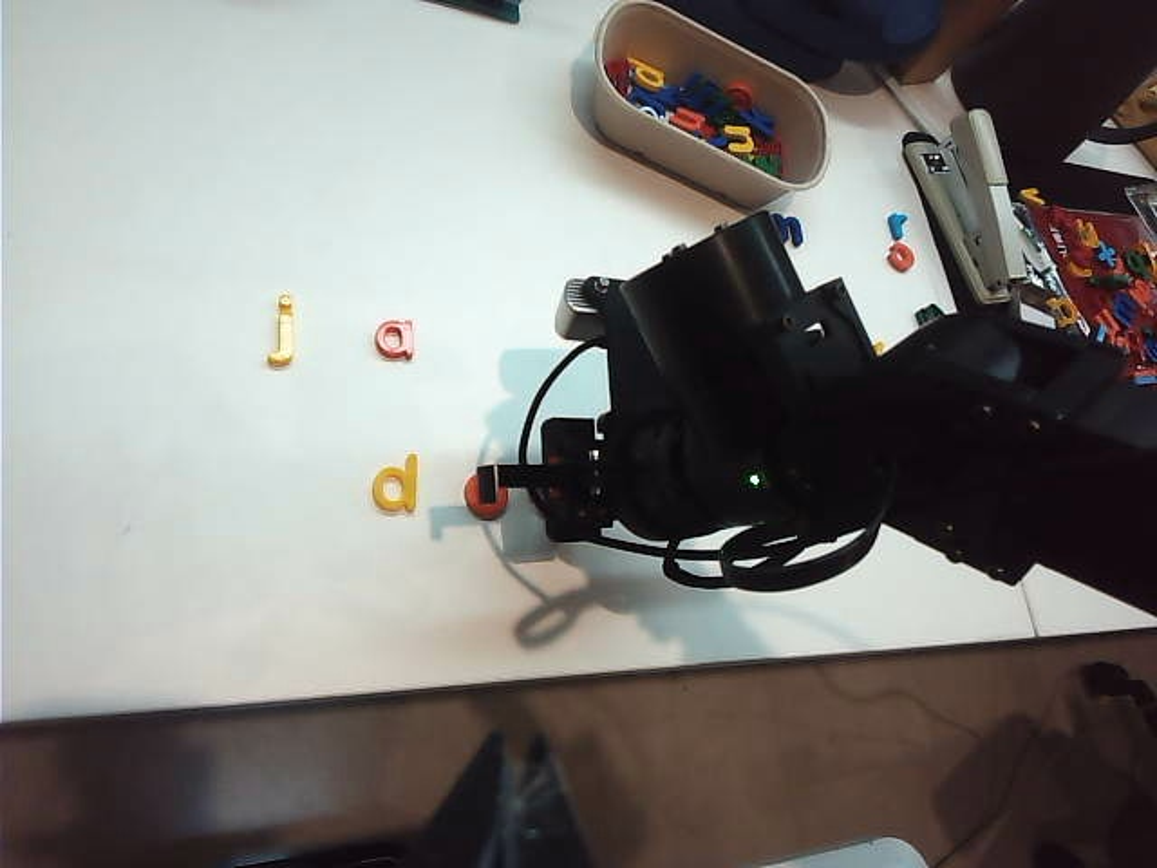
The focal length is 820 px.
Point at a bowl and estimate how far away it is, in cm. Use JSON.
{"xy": [794, 172], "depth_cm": 62.7}
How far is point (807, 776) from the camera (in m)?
1.294
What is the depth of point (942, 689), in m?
1.447
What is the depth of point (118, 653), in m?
0.371
